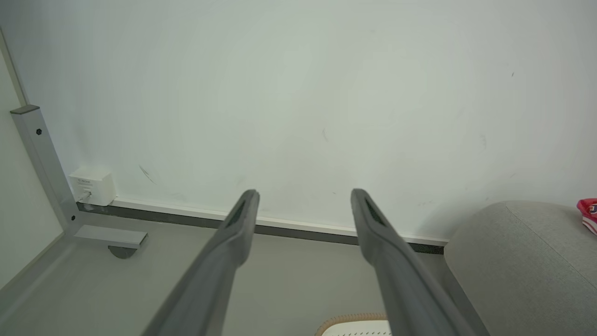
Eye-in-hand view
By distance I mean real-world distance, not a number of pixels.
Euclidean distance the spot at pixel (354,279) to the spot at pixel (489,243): 35.6 cm.
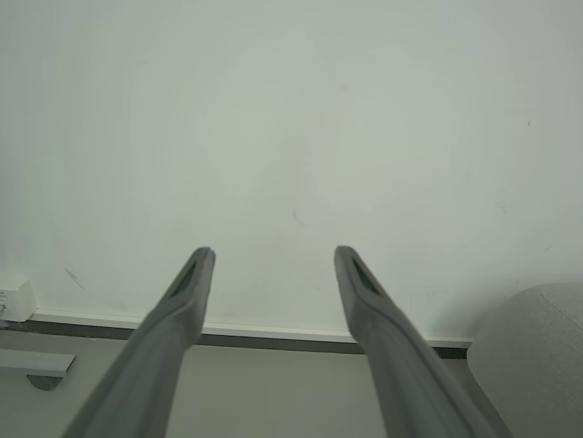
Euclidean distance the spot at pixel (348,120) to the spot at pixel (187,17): 31.0 cm.
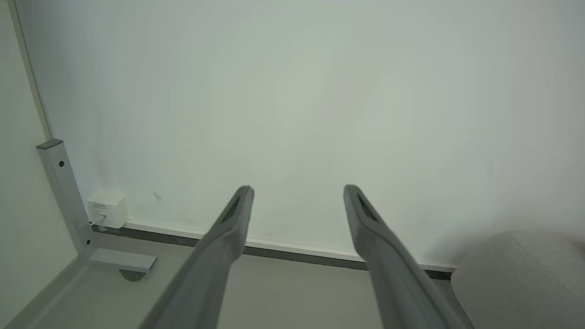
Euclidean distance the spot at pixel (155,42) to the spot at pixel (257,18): 23.2 cm.
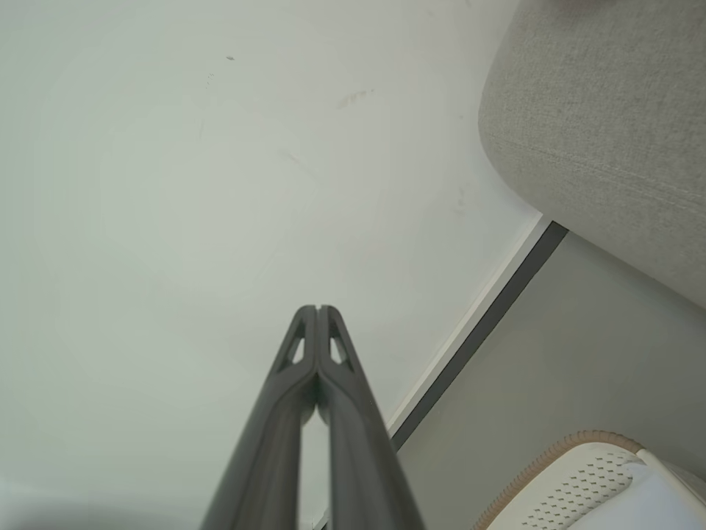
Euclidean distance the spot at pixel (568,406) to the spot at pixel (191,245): 62.5 cm.
